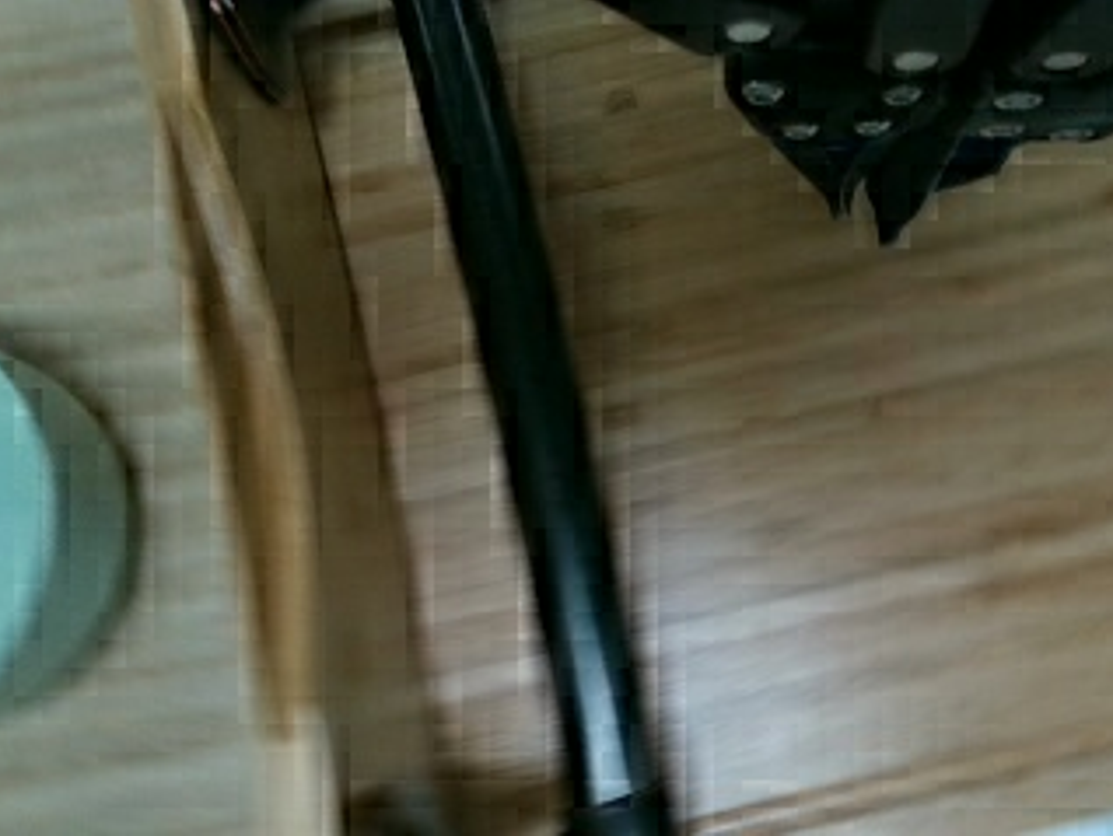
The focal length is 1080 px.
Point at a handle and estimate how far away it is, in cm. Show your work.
Location: (516, 400)
Endpoints: (497, 423), (583, 405)
Span in pixels = √((583 − 497)² + (423 − 405)²) = 88 px
Real span ≈ 2.0 cm
Distance = focal length × real span ÷ span in pixels = 1080 × 2.0 ÷ 88 = 24.5 cm
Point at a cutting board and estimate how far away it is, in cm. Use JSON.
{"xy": [985, 484], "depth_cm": 31.2}
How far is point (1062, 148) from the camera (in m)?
0.329
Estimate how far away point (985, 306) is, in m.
0.321
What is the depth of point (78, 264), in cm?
31.3
